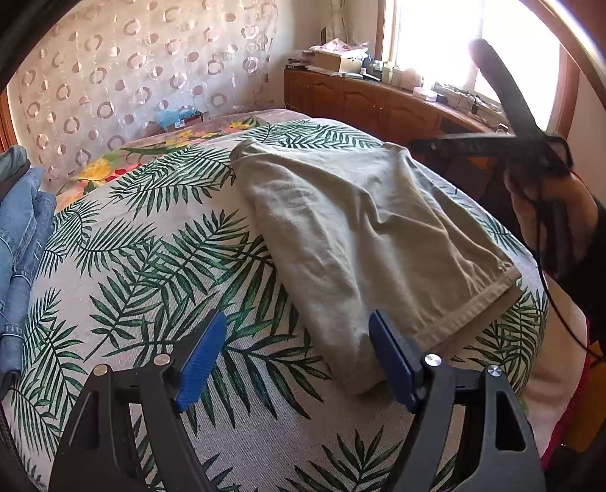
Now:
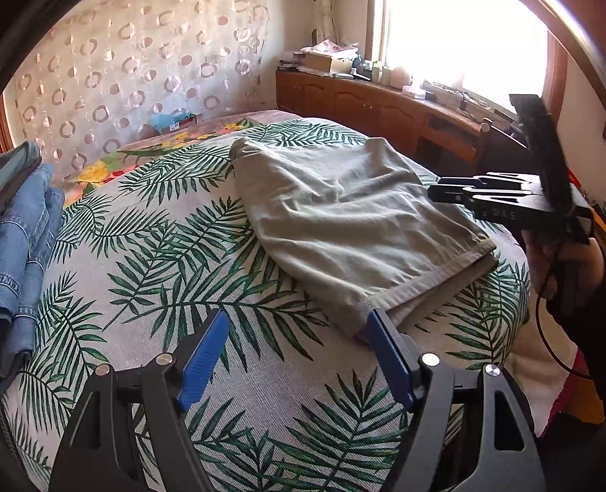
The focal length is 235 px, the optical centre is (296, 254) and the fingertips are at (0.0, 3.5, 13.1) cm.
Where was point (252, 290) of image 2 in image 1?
[243, 332]
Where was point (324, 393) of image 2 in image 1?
[320, 455]
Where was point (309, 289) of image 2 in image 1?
[313, 328]
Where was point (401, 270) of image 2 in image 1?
[423, 309]
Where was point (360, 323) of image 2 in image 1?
[367, 375]
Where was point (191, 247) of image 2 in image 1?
[176, 272]
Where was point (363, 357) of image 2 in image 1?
[368, 414]
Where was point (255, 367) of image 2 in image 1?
[244, 423]
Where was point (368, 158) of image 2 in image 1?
[388, 164]
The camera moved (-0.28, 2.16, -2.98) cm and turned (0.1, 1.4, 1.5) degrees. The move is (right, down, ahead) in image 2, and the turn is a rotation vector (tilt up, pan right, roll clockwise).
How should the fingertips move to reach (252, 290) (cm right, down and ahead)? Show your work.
Same point in image 1: (243, 332)
Lens distortion: too large to triangulate
Estimated depth ≈ 15.7 cm
Right of the camera = (x − centre x) × depth ÷ focal length = (252 − 296) × 15.7 ÷ 235 = -2.9 cm
Down from the camera = (y − centre y) × depth ÷ focal length = (290 − 254) × 15.7 ÷ 235 = 2.4 cm
From the fingertips = (right, down, depth) − fingertips = (-2.9, 2.4, 15.7) − (0.0, 3.5, 13.1) = (-2.9, -1.1, 2.6) cm
Between the fingers? no
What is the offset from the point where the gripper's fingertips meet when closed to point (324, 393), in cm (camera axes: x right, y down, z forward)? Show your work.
Same point in image 1: (320, 455)
Lens distortion: too large to triangulate
Estimated depth ≈ 11.3 cm
Right of the camera ≈ 1.5 cm
Down from the camera ≈ 7.7 cm
From the fingertips = (right, down, depth) − fingertips = (1.5, 7.7, 11.3) − (0.0, 3.5, 13.1) = (1.5, 4.2, -1.8) cm
Between the fingers? no
